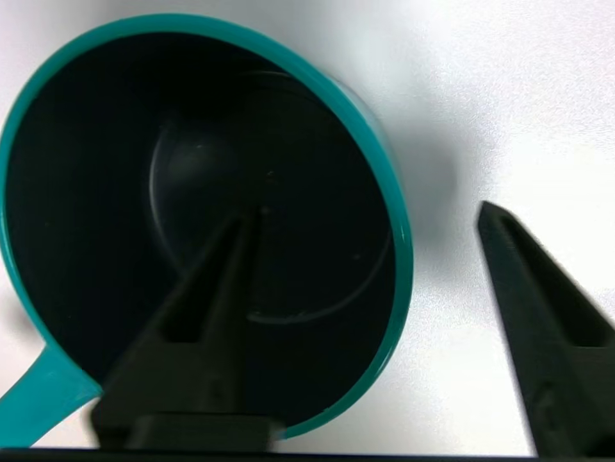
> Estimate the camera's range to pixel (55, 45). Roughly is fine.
18 centimeters
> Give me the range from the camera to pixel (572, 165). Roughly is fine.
14 centimeters
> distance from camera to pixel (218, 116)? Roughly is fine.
15 centimeters
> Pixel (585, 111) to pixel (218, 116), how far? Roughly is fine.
13 centimeters
